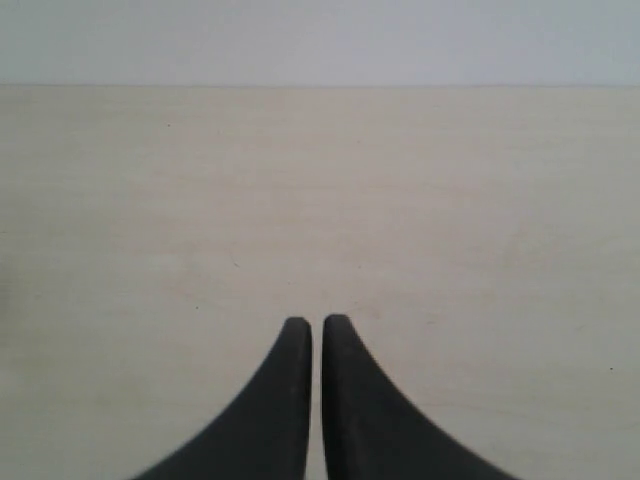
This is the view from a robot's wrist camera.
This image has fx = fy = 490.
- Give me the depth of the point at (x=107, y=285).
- That's 372 millimeters.
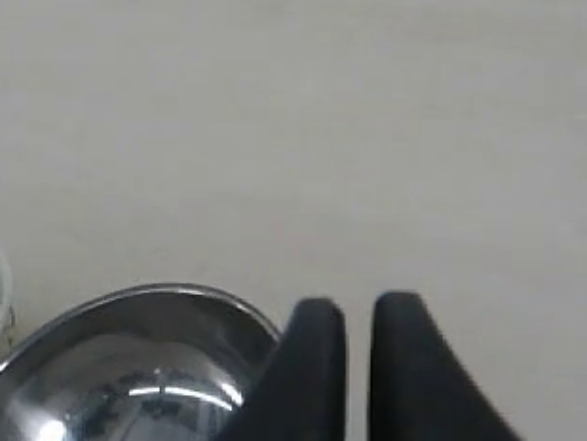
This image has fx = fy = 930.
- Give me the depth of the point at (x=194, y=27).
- That's 651 millimeters.
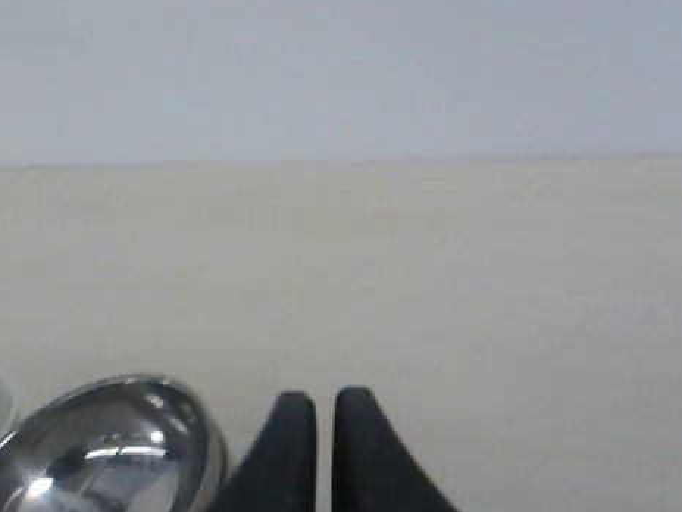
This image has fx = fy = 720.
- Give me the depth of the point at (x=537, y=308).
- That's 496 millimeters.
